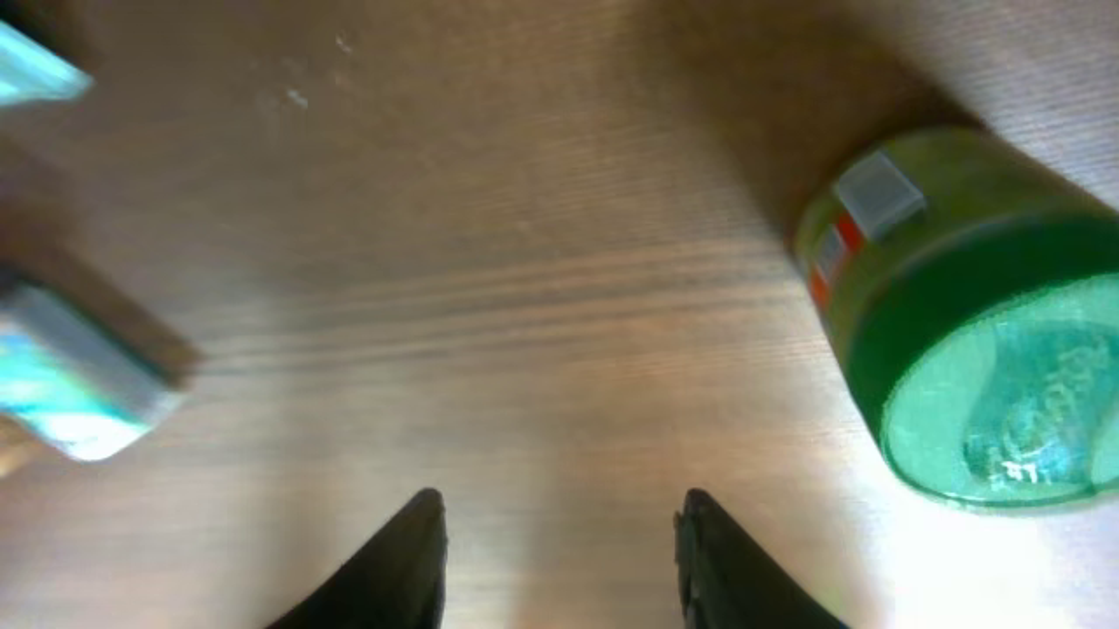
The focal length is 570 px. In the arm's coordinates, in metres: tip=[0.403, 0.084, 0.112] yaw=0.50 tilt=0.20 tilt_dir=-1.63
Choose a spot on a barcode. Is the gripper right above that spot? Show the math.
Barcode: pixel (880, 198)
Going straight down, the gripper lands at: (593, 219)
Error right in the image ≈ 0.076 m
Error up in the image ≈ 0.026 m
Image right, in the arm's axes = (cos(yaw), sin(yaw)) = (cos(0.50), sin(0.50)) = (0.878, 0.479)
Image up, in the arm's axes = (-sin(yaw), cos(yaw)) = (-0.479, 0.878)
Move = error right × image right + error up × image up = 0.076 × (0.878, 0.479) + 0.026 × (-0.479, 0.878) = (0.054, 0.059) m
Goal = tip + move = (0.403, 0.084) + (0.054, 0.059) = (0.457, 0.143) m
Length of the move = √(0.054² + 0.059²) = 0.080 m
Lined up (within 0.02 m)? 0.080 ≥ 0.02, so no
